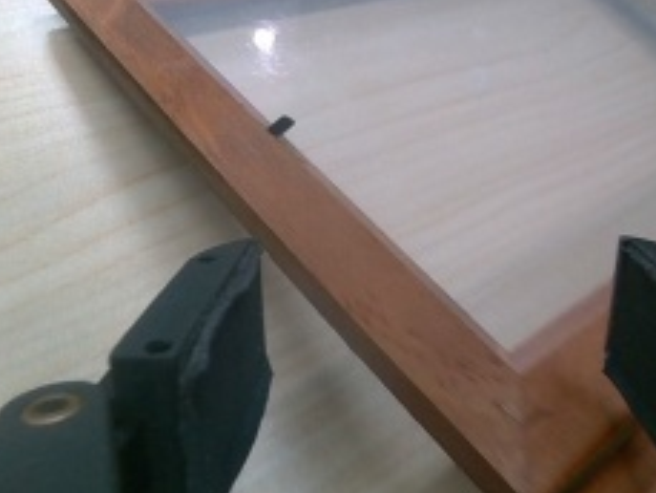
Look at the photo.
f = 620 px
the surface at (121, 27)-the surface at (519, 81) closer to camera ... surface at (121, 27)
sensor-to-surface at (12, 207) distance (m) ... 0.161
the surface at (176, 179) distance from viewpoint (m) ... 0.177
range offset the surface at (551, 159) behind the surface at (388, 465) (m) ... 0.075
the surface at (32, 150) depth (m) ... 0.172
